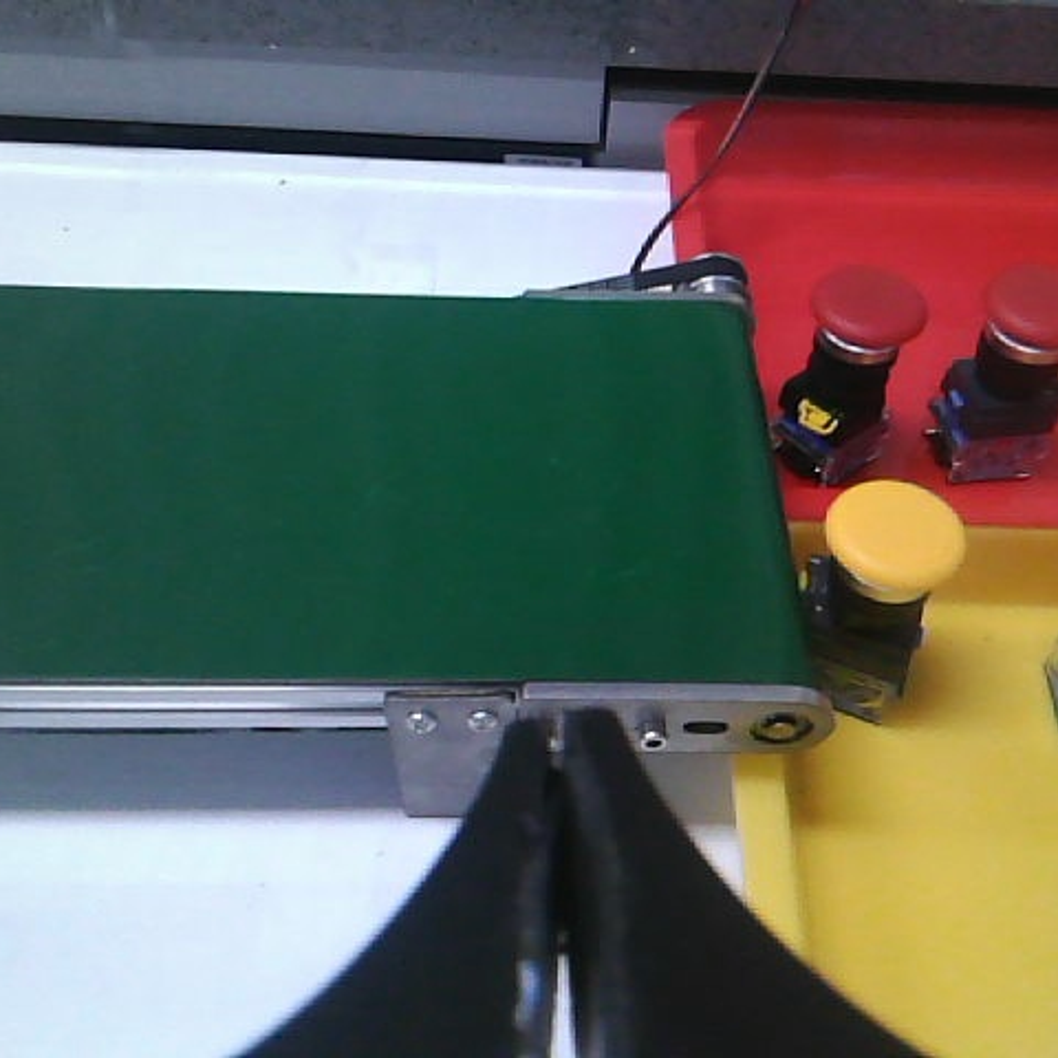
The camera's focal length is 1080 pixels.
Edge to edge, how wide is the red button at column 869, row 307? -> The red button at column 869, row 307 is approximately 3.7 cm in width.
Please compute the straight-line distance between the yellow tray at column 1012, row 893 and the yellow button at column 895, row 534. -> The yellow tray at column 1012, row 893 and the yellow button at column 895, row 534 sit about 11.0 cm from each other.
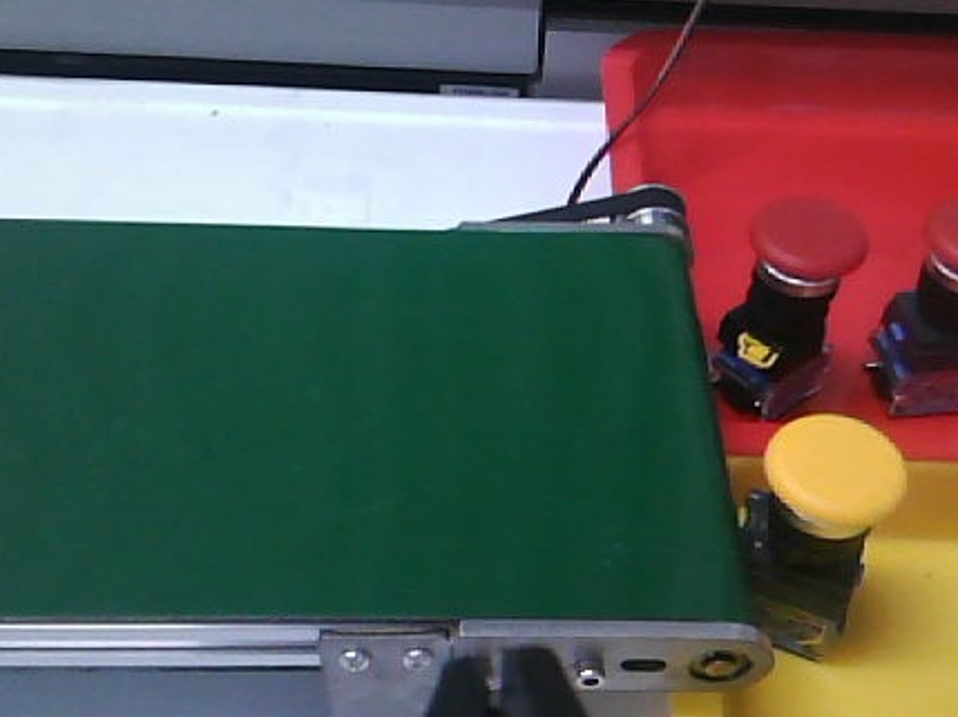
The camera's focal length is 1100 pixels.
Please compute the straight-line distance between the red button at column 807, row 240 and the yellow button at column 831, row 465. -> The red button at column 807, row 240 and the yellow button at column 831, row 465 sit about 9.2 cm from each other.
